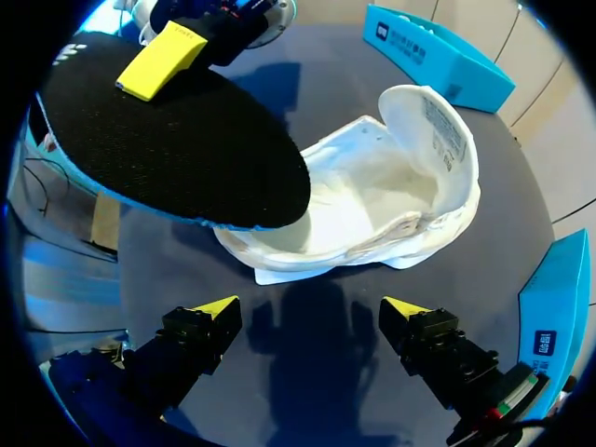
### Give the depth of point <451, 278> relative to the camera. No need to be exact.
About 20 cm

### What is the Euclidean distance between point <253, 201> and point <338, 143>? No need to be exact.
About 9 cm

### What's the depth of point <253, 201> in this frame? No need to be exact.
About 8 cm

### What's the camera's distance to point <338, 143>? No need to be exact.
About 13 cm

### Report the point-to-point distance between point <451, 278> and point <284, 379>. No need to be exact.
About 23 cm

